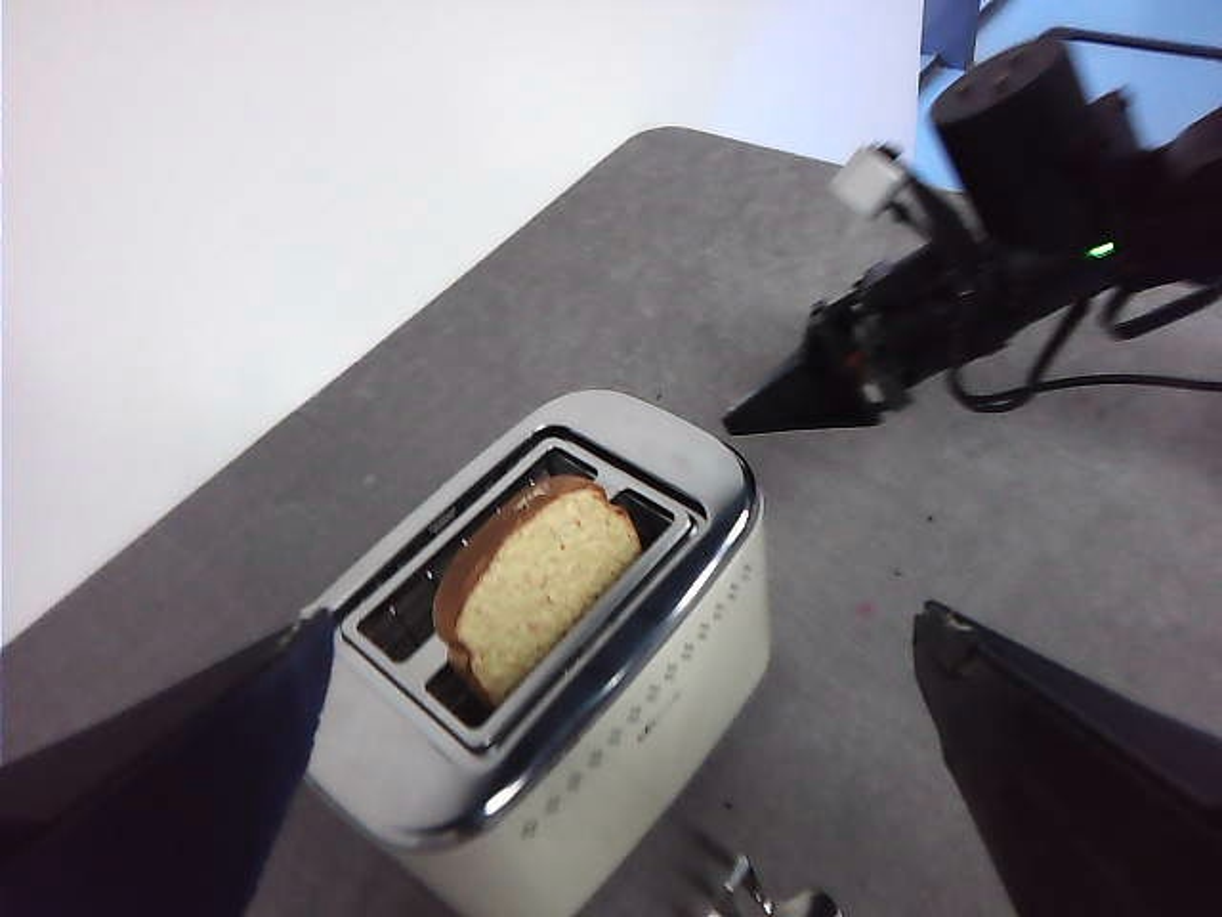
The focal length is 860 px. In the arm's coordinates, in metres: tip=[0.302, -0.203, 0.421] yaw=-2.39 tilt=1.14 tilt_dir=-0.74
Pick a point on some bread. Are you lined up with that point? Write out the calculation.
Bread: pixel (539, 583)
Spot straight below the gripper: below the picture
Gap right in the picture ≈ -0.077 m
Gap up in the picture ≈ 0.164 m
Picture right, in the arm's axes = (cos(yaw), sin(yaw)) = (cos(-2.39), sin(-2.39)) = (-0.731, -0.683)
Picture up, in the arm's axes = (-sin(yaw), cos(yaw)) = (0.683, -0.731)
Move = gap right · picture right + gap up · picture up = -0.077 · (-0.731, -0.683) + 0.164 · (0.683, -0.731) = (0.168, -0.067) m
Target = tip + move = (0.302, -0.203) + (0.168, -0.067) = (0.470, -0.270) m
Length of the move = √(0.168² + (-0.067)²) = 0.181 m
Lined up (within 0.02 m)? 0.181 ≥ 0.02, so no
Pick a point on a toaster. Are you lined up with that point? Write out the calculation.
Toaster: pixel (631, 709)
Spot straight below the gripper: below the picture
Gap right in the picture ≈ -0.044 m
Gap up in the picture ≈ 0.123 m
Picture right, in the arm's axes = (cos(yaw), sin(yaw)) = (cos(-2.39), sin(-2.39)) = (-0.731, -0.683)
Picture up, in the arm's axes = (-sin(yaw), cos(yaw)) = (0.683, -0.731)
Move = gap right · picture right + gap up · picture up = -0.044 · (-0.731, -0.683) + 0.123 · (0.683, -0.731) = (0.116, -0.060) m
Target = tip + move = (0.302, -0.203) + (0.116, -0.060) = (0.418, -0.263) m
Length of the move = √(0.116² + (-0.060)²) = 0.131 m
Lined up (within 0.02 m)? 0.131 ≥ 0.02, so no
